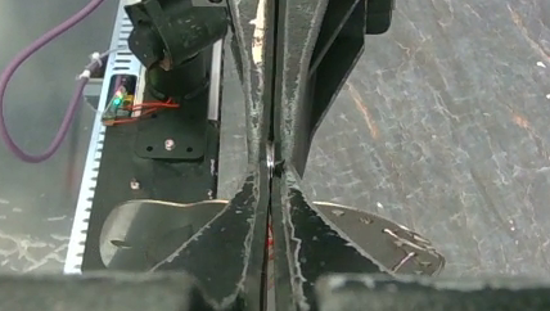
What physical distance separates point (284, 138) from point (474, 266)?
1.397ft

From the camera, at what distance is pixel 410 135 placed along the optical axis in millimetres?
596

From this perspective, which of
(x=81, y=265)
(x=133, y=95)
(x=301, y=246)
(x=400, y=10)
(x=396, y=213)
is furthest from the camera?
(x=400, y=10)

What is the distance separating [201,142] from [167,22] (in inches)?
5.40

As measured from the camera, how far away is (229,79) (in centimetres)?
62.3

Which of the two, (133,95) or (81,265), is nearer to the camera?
(81,265)

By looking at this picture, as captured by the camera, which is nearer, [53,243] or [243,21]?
[243,21]

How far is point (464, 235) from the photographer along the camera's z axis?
54.2cm

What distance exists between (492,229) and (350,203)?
141 mm

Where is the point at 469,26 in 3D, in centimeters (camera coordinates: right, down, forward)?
(24.4, -16.2, 68.2)

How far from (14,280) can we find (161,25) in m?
0.464

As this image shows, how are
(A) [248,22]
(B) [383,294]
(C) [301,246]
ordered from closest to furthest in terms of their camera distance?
(B) [383,294], (C) [301,246], (A) [248,22]

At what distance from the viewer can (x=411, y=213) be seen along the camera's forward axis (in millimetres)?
550

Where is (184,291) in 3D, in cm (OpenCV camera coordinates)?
(-0.5, 0.8, 3.4)

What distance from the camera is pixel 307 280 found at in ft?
0.246

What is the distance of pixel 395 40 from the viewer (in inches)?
26.11

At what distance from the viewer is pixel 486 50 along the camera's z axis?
66.4 centimetres

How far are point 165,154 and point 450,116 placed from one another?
312mm

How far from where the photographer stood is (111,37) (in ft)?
2.097

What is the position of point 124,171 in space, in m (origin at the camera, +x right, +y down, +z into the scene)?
(-0.148, 0.015, 0.551)

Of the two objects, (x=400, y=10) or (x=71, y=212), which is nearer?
(x=71, y=212)

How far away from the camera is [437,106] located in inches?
24.33

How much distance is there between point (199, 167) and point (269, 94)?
408 mm
